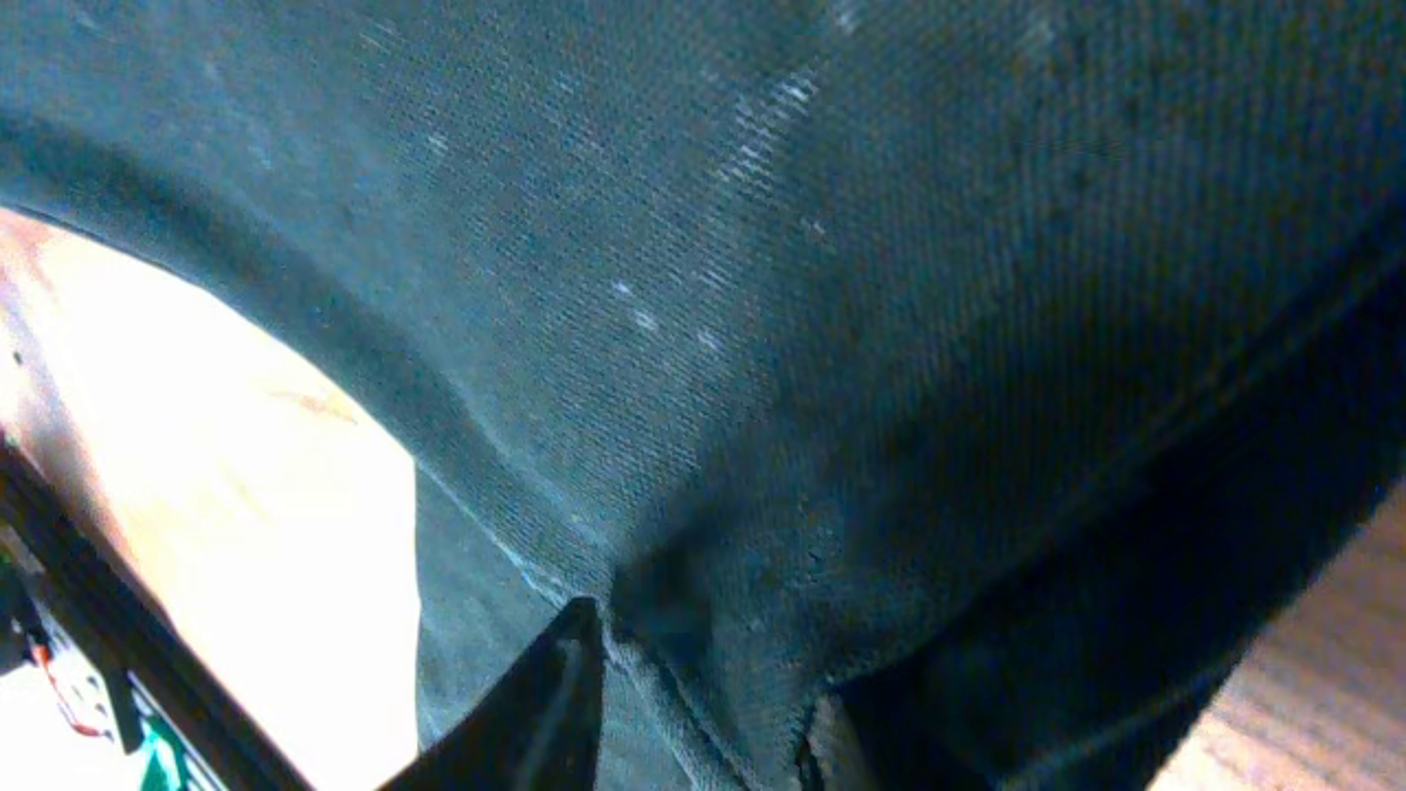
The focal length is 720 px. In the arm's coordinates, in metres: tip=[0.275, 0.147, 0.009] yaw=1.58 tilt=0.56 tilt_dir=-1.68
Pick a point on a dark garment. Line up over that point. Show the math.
Dark garment: at (794, 286)
Where the gripper would land: (739, 605)
Offset right in the image ≈ 0.005 m
Offset up in the image ≈ 0.048 m
Image right, in the arm's axes = (cos(yaw), sin(yaw)) = (cos(1.58), sin(1.58)) = (-0.009, 1.000)
Image up, in the arm's axes = (-sin(yaw), cos(yaw)) = (-1.000, -0.009)
Move = offset right * image right + offset up * image up = 0.005 * (-0.009, 1.000) + 0.048 * (-1.000, -0.009) = (-0.048, 0.005) m
New position = tip + move = (0.275, 0.147) + (-0.048, 0.005) = (0.227, 0.152) m
Distance to move = sqrt((-0.048)^2 + 0.005^2) = 0.048 m
Lined up before the move (within 0.02 m)? 0.048 >= 0.02, so no
